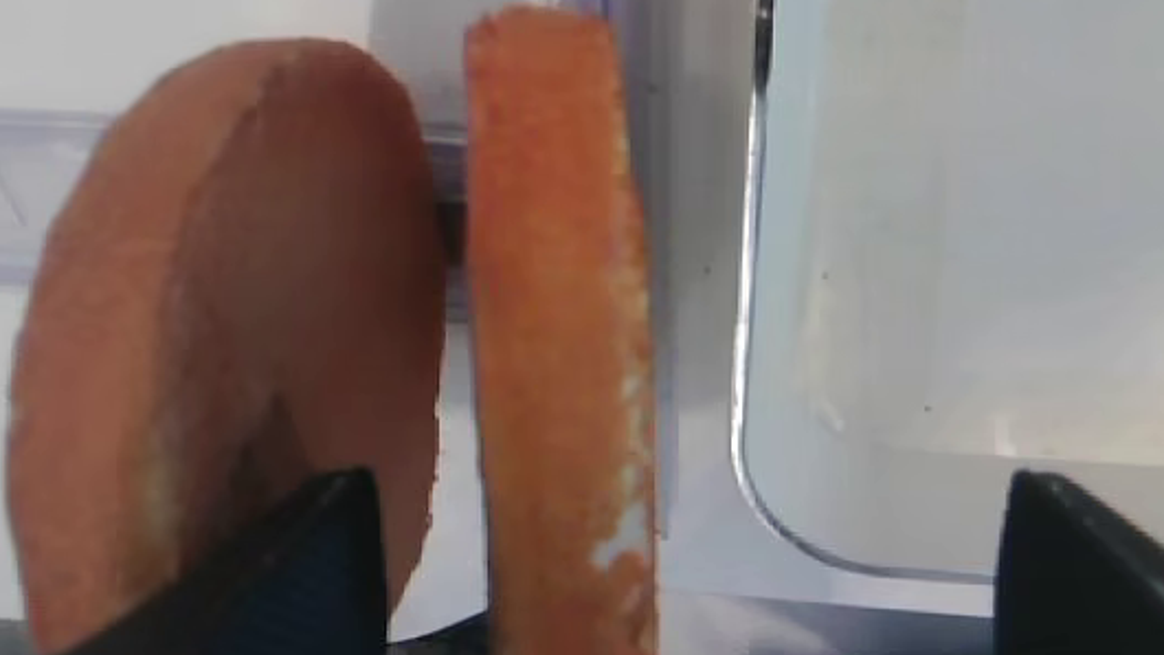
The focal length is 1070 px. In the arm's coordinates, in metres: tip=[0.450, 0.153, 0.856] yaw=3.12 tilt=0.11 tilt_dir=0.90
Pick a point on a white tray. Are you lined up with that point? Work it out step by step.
White tray: pixel (1066, 181)
Where the gripper would land: (690, 513)
Error right in the image: about 0.059 m
Error up in the image: about 0.010 m
Image right, in the arm's axes = (cos(yaw), sin(yaw)) = (cos(3.12), sin(3.12)) = (-1.000, 0.022)
Image up, in the arm's axes = (-sin(yaw), cos(yaw)) = (-0.022, -1.000)
Move = error right * image right + error up * image up = 0.059 * (-1.000, 0.022) + 0.010 * (-0.022, -1.000) = (-0.059, -0.009) m
New position = tip + move = (0.450, 0.153) + (-0.059, -0.009) = (0.391, 0.144) m
Distance to move = sqrt((-0.059)^2 + (-0.009)^2) = 0.060 m
Lined up (within 0.02 m)? 0.060 >= 0.02, so no
